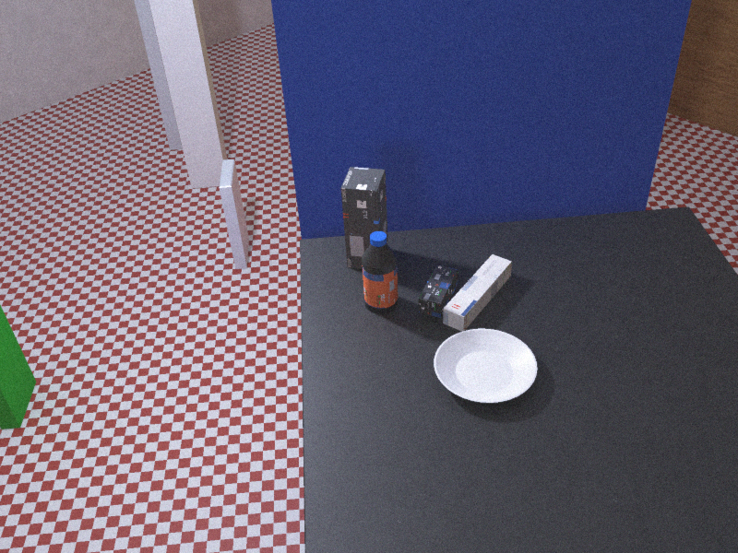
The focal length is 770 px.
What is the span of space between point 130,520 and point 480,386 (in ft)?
4.487

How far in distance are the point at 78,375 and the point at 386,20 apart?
68.64 inches

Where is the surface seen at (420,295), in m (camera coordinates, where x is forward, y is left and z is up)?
(1.452, -0.097, -0.036)

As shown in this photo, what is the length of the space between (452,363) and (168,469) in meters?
1.334

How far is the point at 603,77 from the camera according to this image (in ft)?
5.655

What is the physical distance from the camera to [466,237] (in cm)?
164.7

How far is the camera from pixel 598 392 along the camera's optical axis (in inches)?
50.97

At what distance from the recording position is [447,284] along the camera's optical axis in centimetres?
147.2

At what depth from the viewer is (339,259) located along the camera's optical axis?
160.8 cm

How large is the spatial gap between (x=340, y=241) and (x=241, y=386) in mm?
1115

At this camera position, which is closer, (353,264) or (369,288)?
(369,288)

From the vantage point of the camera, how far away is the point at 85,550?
2.153 metres

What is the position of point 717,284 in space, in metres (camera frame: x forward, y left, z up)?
(1.492, -0.676, -0.015)

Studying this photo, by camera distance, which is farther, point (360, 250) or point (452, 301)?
point (360, 250)

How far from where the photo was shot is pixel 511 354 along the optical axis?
53.50 inches

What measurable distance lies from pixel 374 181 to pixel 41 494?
1.542 m

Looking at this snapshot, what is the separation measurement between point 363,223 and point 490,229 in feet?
1.042

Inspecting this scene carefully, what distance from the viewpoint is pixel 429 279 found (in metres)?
1.485

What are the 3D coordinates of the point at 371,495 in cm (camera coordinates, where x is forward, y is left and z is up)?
(115.8, -0.3, -33.0)

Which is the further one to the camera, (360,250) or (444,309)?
(360,250)

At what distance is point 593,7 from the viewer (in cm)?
162.0
